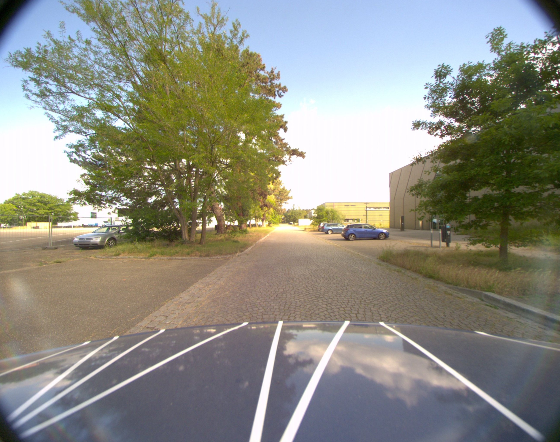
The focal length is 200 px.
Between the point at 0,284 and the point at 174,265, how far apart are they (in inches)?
173

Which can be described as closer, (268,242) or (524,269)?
(524,269)

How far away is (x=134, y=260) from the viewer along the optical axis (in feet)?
28.2

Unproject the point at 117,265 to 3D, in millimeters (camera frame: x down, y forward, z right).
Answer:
(1713, 7896, -6584)

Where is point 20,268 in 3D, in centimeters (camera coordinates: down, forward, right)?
(175, 764, -1014)

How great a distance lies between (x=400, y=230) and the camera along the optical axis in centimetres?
2902

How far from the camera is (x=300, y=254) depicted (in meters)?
10.3

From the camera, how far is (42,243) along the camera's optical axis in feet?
53.9

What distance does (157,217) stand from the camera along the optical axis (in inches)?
495

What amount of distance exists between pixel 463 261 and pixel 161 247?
45.8 ft

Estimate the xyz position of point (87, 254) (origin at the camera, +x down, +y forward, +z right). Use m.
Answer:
(1.69, 10.65, -10.46)

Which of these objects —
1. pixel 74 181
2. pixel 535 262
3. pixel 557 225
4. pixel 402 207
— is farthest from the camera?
pixel 402 207

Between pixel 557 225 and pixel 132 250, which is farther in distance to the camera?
pixel 132 250

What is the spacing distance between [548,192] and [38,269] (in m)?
16.1

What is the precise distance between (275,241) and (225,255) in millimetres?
7989

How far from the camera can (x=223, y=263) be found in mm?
8457

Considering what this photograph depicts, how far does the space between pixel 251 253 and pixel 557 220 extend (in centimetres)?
1087

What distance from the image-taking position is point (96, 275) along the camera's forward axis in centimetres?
642

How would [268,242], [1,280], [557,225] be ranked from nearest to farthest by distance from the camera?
[557,225], [1,280], [268,242]

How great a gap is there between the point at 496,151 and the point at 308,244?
1071 cm

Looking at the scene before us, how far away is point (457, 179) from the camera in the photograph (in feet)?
19.8

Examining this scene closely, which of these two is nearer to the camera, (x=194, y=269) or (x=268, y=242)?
(x=194, y=269)

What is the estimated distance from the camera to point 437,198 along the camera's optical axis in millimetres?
7044
